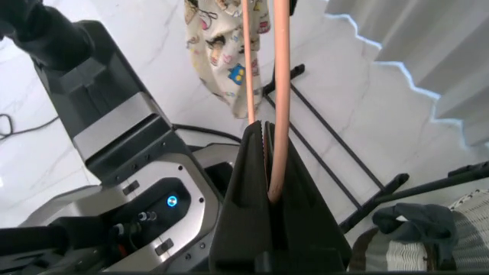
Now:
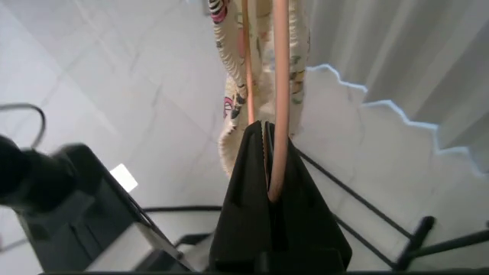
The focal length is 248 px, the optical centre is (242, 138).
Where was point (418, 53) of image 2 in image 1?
[444, 14]
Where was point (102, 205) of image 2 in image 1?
[113, 74]
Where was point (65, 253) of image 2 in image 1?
[78, 107]
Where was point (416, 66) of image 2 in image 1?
[437, 28]
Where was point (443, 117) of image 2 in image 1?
[448, 87]
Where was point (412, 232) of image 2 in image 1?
[385, 184]
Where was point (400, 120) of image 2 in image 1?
[407, 83]
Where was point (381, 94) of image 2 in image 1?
[394, 56]
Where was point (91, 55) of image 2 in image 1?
out of view
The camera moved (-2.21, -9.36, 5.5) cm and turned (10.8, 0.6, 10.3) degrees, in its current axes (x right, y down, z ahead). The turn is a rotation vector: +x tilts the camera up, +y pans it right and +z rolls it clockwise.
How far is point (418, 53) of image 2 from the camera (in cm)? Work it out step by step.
In image 1: (444, 14)
Lens distortion: small
Corrected for the turn = (444, 14) rotated by (-10.8, -0.6, -10.3) degrees = (404, 39)
Parallax in x = 404 - 418 = -14 px
Pixels from centre = 404 - 242 = 162 px
Depth = (focal length * move right - pixels from centre * move ahead) / parallax = (248 * (-2.21) - 162 * 5.5) / (-14) = (-548.08 - 891) / (-14) = -1439.08 / (-14) = 102.8 cm
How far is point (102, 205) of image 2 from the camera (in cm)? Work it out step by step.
In image 1: (113, 74)
Lens distortion: small
Corrected for the turn = (113, 74) rotated by (-10.8, -0.6, -10.3) degrees = (107, 145)
Parallax in y = 145 - 205 = -60 px
Pixels from centre = 145 - 138 = 7 px
Depth = (focal length * move down - pixels from centre * move ahead) / parallax = (248 * (-9.36) - 7 * 5.5) / (-60) = (-2321.28 - 38.5) / (-60) = -2359.78 / (-60) = 39.3 cm
